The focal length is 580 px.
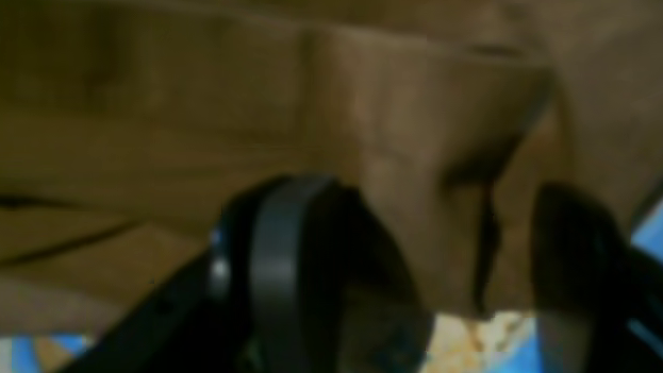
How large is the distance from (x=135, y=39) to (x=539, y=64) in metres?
0.074

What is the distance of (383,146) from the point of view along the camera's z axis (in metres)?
0.108

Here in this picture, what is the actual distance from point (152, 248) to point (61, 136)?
0.028m

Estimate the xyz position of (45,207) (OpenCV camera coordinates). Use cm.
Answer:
(-5.6, 0.5, 12.6)

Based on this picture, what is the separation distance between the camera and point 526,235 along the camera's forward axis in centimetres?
10.2

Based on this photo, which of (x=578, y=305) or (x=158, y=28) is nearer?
(x=578, y=305)

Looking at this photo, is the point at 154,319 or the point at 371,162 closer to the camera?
the point at 154,319

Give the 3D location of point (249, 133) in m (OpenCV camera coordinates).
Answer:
(-0.015, -0.010, 0.118)

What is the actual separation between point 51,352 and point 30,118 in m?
0.046

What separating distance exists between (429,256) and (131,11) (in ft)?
0.231

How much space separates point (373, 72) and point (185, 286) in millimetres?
50

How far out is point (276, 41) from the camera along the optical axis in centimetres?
11.4

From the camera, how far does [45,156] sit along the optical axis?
0.408ft

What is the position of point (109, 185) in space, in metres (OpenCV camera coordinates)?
(-0.042, 0.000, 0.121)

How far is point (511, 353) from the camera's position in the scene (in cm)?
11.0

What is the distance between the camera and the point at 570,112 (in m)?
0.101

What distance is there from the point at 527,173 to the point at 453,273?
23mm

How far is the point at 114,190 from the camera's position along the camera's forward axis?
121 mm

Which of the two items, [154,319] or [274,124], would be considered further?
[274,124]

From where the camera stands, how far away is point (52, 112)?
12.6 cm

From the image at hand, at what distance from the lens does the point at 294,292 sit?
0.079 m
